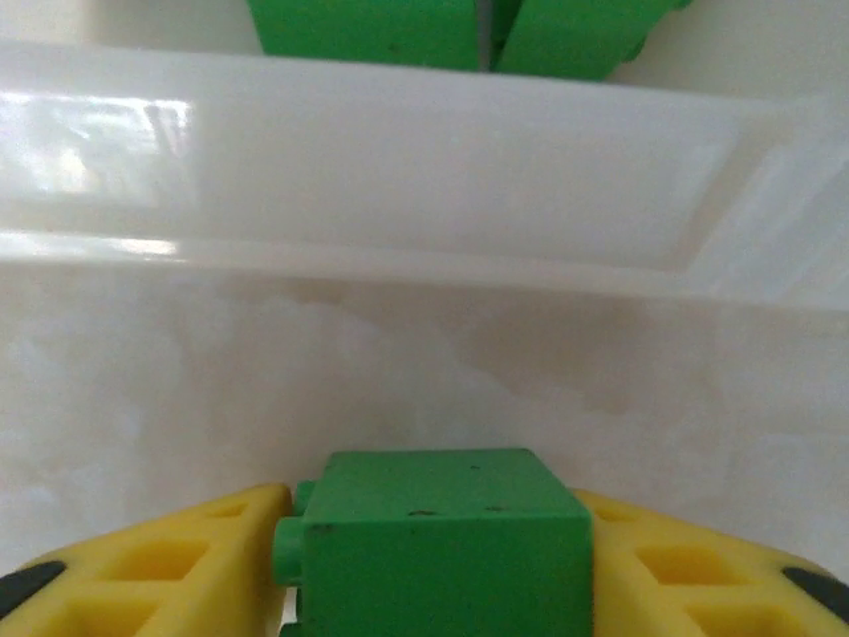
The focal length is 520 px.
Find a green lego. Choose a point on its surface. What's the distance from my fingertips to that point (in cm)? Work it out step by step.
Where the fingertips would meet: pixel (420, 513), depth ≈ 9.4 cm
Green lego: pixel (411, 543), depth ≈ 6.8 cm
Forward = object depth - fingertip depth = 6.8 - 9.4 = -2.6 cm
Right of the fingertips ≈ -0.1 cm
Down from the fingertips ≈ -0.6 cm
Distance = √(forward² + right² + down²) = √((-2.6)² + (-0.1)² + (-0.6)²) = 2.7 cm
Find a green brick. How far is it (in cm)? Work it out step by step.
Pixel: (411, 32)
Opposite edges: (259, 35), (476, 35)
Size in the image = 476 - 259 = 217 px
True size ≈ 3.1 cm
Depth = focal length × true size / size in the image = 520 × 3.1 / 217 = 7.4 cm
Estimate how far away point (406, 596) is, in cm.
6.7
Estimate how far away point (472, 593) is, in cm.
6.8
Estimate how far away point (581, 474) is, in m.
0.102
